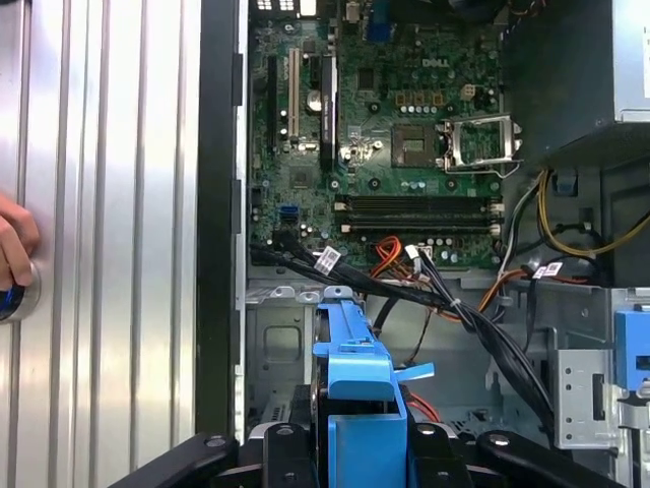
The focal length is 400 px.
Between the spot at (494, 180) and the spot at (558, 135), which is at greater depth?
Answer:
spot at (494, 180)
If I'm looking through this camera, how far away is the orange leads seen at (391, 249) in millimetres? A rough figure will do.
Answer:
346
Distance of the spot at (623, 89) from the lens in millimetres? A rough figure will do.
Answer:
254
